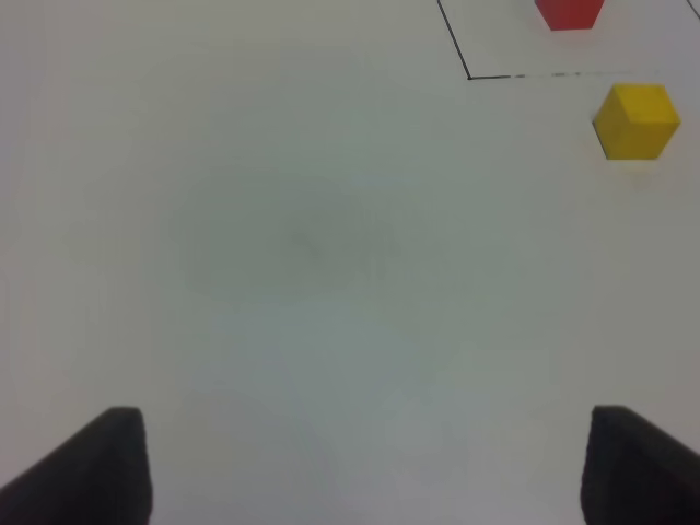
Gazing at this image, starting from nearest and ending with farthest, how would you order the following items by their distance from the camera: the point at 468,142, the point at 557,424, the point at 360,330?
the point at 557,424 < the point at 360,330 < the point at 468,142

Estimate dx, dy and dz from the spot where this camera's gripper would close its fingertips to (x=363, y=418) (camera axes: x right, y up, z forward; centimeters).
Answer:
(0.1, -5.0, 22.4)

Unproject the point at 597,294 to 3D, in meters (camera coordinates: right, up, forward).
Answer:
(0.151, -0.018, 0.416)

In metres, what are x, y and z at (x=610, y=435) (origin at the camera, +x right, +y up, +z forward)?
(0.040, -0.027, 0.106)

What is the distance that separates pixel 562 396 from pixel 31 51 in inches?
17.92

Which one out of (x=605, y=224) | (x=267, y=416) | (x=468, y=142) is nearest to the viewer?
(x=267, y=416)

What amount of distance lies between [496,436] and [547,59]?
14.17 inches

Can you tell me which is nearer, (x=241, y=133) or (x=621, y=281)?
(x=621, y=281)

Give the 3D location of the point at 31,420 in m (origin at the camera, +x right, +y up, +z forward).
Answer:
(-0.160, -0.076, 0.330)

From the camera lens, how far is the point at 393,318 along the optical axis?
0.39 meters

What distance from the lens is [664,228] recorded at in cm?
45.9

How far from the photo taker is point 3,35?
52.1 cm

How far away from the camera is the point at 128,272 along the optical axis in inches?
15.40

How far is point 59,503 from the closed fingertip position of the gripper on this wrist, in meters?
0.06

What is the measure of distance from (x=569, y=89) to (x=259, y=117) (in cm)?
25.6

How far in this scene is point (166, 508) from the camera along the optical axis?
0.10 meters

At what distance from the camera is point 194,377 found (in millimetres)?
353

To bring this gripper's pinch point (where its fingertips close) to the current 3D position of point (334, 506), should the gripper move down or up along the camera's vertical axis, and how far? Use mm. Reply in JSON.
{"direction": "down", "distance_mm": 84}

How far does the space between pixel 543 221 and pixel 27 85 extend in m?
0.38

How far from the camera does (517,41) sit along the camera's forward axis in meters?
0.59

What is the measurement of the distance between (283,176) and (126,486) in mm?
375

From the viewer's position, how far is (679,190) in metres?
0.48

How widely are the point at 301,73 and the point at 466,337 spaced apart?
263 mm

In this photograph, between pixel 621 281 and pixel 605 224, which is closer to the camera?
pixel 621 281

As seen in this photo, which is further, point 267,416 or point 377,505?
point 267,416

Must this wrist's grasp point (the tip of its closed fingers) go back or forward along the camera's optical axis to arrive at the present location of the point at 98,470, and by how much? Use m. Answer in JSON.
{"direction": "back", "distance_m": 0.030}

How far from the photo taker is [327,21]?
577mm
